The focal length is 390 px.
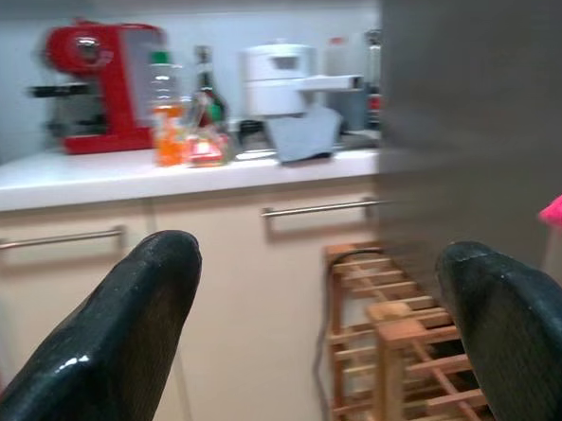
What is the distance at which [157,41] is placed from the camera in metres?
0.918

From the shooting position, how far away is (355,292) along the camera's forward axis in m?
0.567

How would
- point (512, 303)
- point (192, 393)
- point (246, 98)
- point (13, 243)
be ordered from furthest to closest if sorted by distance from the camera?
point (246, 98) > point (192, 393) > point (13, 243) > point (512, 303)

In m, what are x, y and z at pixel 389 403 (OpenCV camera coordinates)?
(0.136, 0.243, 0.479)

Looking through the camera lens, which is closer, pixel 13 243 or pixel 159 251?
pixel 159 251

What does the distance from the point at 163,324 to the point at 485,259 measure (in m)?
0.069

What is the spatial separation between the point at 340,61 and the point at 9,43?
837 mm

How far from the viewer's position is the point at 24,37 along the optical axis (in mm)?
985

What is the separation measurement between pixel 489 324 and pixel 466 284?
0.011m

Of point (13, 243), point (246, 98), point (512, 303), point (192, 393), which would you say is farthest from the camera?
point (246, 98)

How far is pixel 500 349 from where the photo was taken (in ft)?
0.240

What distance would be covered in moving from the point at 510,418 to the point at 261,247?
615 mm

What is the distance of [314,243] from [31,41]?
2.923 ft

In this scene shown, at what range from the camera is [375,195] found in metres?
0.669

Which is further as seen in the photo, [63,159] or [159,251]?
[63,159]

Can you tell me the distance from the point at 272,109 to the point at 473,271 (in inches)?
33.31

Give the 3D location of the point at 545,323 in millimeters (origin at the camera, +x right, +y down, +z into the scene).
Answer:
(44, 19, 62)

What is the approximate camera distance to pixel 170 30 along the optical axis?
3.361 feet

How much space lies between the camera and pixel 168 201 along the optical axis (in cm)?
62.4

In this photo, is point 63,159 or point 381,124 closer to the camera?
point 381,124

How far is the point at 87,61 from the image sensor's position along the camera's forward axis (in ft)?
2.812

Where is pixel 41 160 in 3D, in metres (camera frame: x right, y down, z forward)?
(-0.521, -0.109, 0.852)

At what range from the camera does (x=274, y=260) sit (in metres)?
0.693
